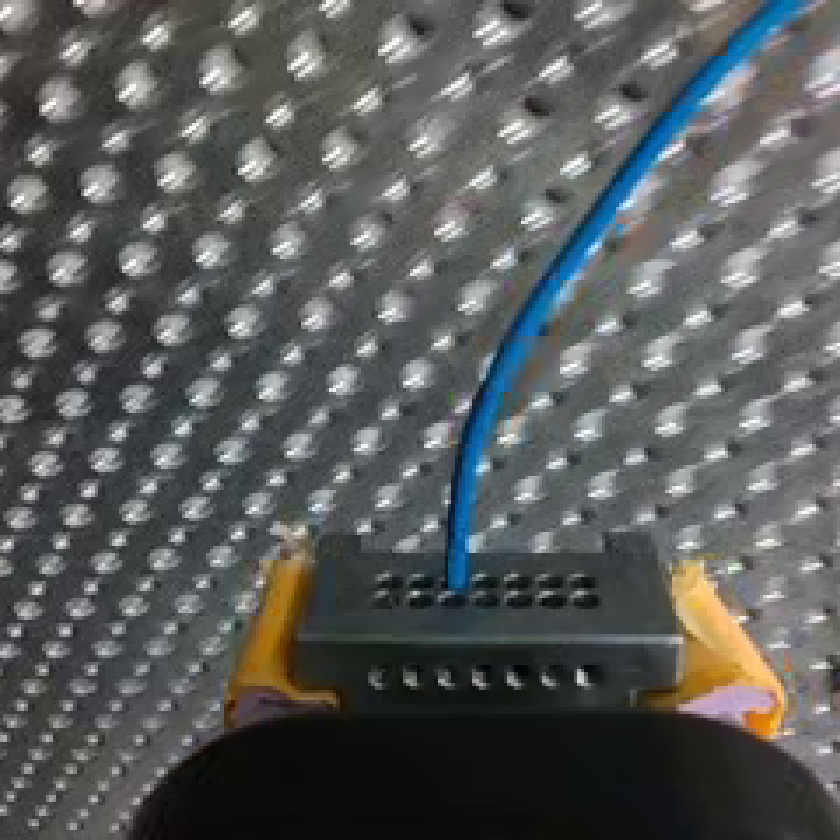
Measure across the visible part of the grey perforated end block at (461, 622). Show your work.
True size ~ 4.0 cm
Edges: (302, 622), (673, 622)
Size in pixels = 673 - 302 = 371 px
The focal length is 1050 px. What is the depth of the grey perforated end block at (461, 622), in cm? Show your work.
Distance from the camera = focal length * true size / size in pixels = 1050 * 4.0 / 371 = 11.3 cm
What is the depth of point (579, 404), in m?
0.26
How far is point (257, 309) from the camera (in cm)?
25.7
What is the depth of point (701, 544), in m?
0.28
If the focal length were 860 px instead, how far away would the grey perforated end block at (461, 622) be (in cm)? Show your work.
Distance from the camera = focal length * true size / size in pixels = 860 * 4.0 / 371 = 9.3 cm
